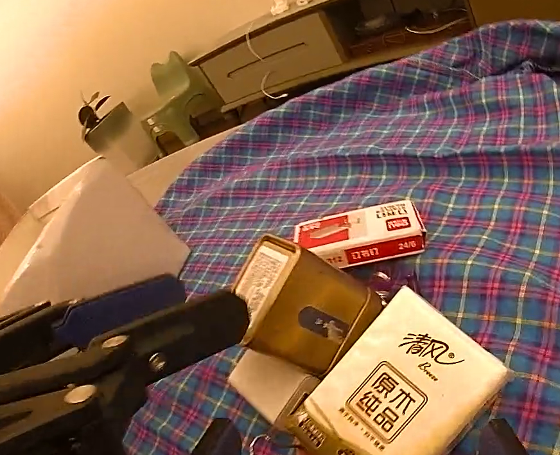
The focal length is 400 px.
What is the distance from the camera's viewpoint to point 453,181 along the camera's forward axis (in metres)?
0.238

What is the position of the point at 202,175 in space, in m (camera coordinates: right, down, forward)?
(-0.087, -0.060, 0.434)

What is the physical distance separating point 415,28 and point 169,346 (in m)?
1.457

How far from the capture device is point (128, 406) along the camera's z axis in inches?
3.22

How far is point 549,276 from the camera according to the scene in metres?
0.153

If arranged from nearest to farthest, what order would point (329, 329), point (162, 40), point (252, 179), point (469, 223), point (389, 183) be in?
1. point (329, 329)
2. point (469, 223)
3. point (389, 183)
4. point (252, 179)
5. point (162, 40)

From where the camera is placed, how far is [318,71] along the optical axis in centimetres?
146.0

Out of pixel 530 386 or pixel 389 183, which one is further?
pixel 389 183

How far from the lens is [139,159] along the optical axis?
234.2 cm

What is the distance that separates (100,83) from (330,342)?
8.771 feet

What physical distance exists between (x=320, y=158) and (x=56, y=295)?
220 mm

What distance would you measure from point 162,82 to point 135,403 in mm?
2225

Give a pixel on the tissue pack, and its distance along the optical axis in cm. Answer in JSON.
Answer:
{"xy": [411, 398], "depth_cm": 12.1}

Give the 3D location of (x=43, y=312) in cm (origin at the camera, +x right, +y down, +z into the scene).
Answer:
(-9.7, 2.7, 13.7)

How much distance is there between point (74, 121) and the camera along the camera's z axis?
2.667 metres

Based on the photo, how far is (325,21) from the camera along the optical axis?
129.7 centimetres

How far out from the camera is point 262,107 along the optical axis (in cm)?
185.3

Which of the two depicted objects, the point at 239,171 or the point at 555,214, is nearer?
the point at 555,214
